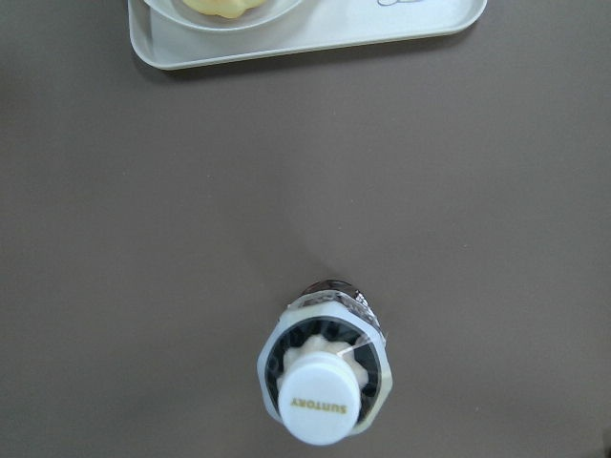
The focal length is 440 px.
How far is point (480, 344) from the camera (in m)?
0.36
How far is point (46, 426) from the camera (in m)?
0.39
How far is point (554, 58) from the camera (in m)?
0.37
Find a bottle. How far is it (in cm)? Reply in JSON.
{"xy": [326, 377], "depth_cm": 16.4}
